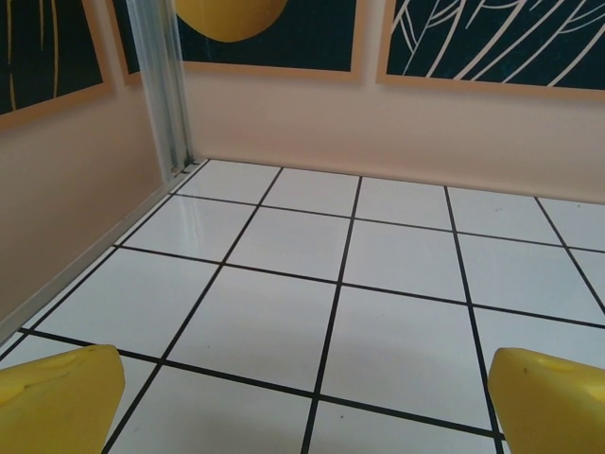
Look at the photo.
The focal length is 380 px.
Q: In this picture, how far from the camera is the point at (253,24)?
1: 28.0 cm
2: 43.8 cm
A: 2
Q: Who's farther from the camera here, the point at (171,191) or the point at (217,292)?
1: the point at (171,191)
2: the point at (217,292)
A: 1
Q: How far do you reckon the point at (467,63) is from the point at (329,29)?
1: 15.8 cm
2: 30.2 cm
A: 1
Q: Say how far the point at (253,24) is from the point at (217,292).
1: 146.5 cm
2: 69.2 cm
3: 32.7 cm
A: 3
